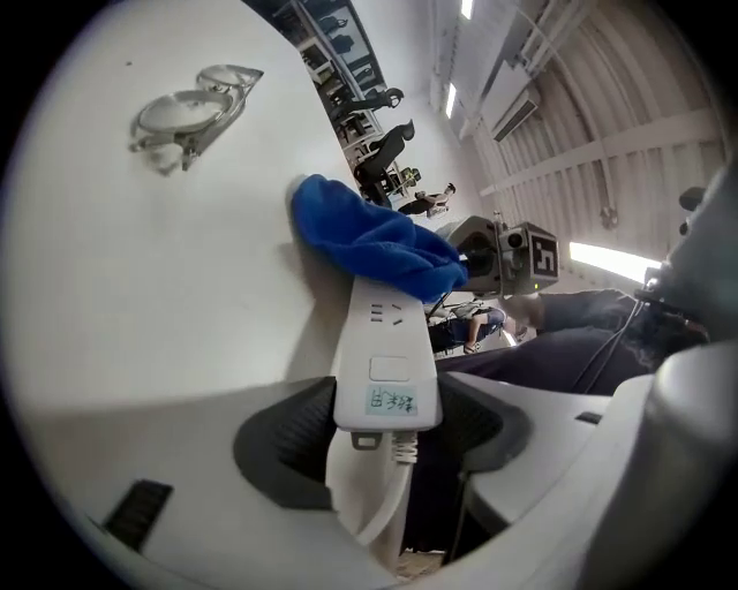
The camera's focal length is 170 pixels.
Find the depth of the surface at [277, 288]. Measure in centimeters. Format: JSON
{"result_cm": 9.6}
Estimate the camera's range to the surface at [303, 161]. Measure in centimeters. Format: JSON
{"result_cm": 15.2}
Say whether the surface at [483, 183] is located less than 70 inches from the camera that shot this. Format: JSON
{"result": false}
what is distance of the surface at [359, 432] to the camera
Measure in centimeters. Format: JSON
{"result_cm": 7.2}
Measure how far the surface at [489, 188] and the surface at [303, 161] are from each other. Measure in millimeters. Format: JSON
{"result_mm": 5478}
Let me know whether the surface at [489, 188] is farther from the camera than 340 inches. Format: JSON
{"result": false}
